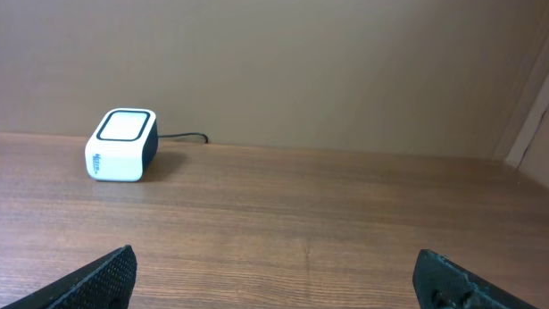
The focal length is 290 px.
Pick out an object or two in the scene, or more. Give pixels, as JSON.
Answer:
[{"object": "dark cable", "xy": [186, 134]}]

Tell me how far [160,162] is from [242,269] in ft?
1.00

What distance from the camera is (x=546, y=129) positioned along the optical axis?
0.57 meters

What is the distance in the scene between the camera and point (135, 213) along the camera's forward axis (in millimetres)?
398

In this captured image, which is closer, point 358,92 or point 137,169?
point 137,169

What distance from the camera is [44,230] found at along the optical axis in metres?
0.36

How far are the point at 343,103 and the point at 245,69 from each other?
211 mm

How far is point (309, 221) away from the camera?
41.0cm

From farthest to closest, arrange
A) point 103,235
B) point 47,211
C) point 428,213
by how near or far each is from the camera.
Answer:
1. point 428,213
2. point 47,211
3. point 103,235

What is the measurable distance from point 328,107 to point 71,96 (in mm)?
532

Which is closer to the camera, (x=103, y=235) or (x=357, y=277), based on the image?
(x=357, y=277)

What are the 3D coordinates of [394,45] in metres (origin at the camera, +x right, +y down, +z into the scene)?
(0.229, -0.208, 0.552)

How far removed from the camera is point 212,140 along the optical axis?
2.092ft

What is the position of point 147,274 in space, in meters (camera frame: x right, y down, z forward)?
(-0.135, 0.128, 0.307)

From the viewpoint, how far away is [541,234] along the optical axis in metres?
0.41

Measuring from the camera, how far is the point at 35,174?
47.4cm

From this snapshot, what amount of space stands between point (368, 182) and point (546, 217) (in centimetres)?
27.8

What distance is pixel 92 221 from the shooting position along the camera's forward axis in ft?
1.24
